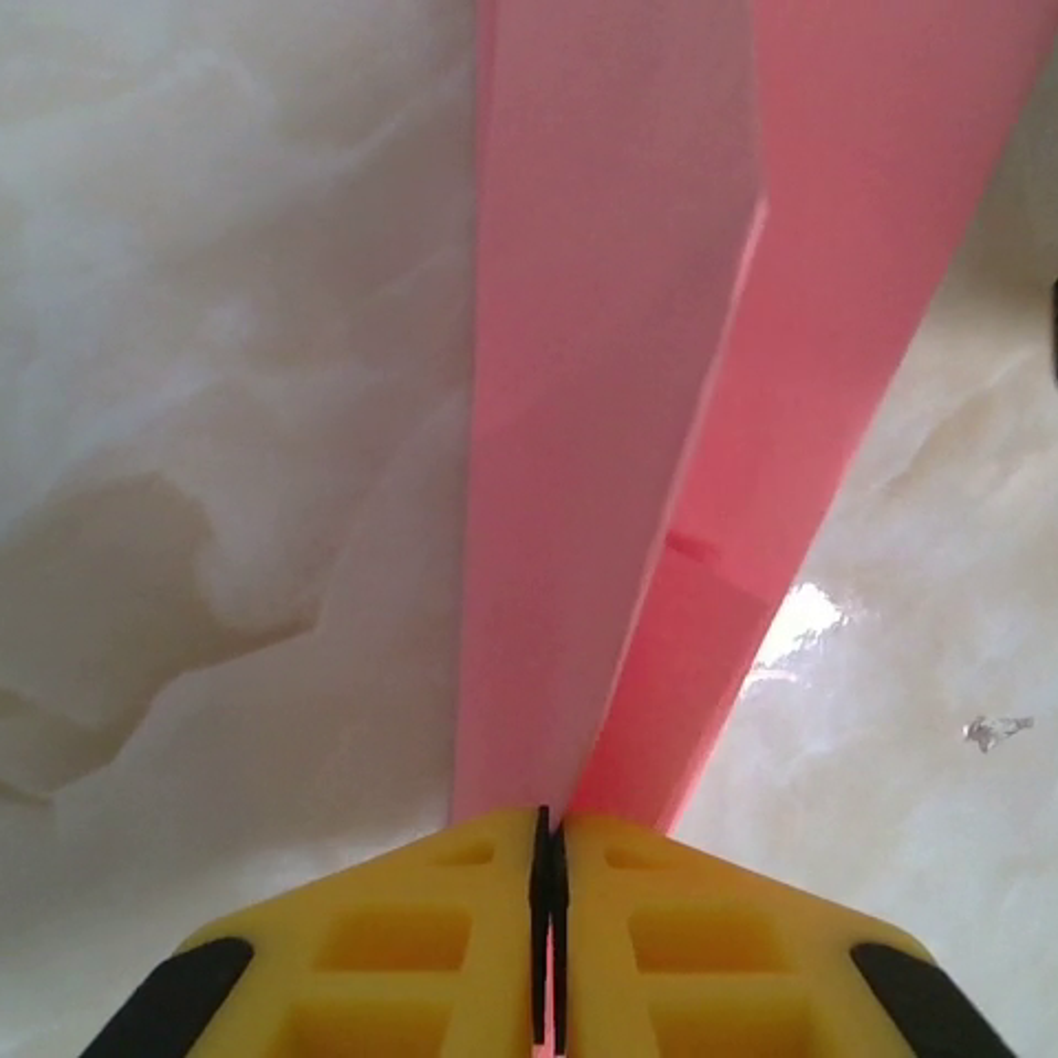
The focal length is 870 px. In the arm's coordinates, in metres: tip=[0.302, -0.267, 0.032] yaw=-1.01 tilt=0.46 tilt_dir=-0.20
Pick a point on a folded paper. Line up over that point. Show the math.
Folded paper: at (607, 400)
Going straight down, the gripper lands at: (504, 784)
Offset right in the image ~ 0.006 m
Offset up in the image ~ 0.048 m
Image right, in the arm's axes = (cos(yaw), sin(yaw)) = (cos(-1.01), sin(-1.01)) = (0.532, -0.847)
Image up, in the arm's axes = (-sin(yaw), cos(yaw)) = (0.847, 0.532)
Move = offset right * image right + offset up * image up = 0.006 * (0.532, -0.847) + 0.048 * (0.847, 0.532) = (0.044, 0.020) m
Target = tip + move = (0.302, -0.267) + (0.044, 0.020) = (0.346, -0.247) m
Length of the move = sqrt(0.044**2 + 0.020**2) = 0.048 m
Lined up to begin with (within 0.02 m)? 0.048 >= 0.02, so no
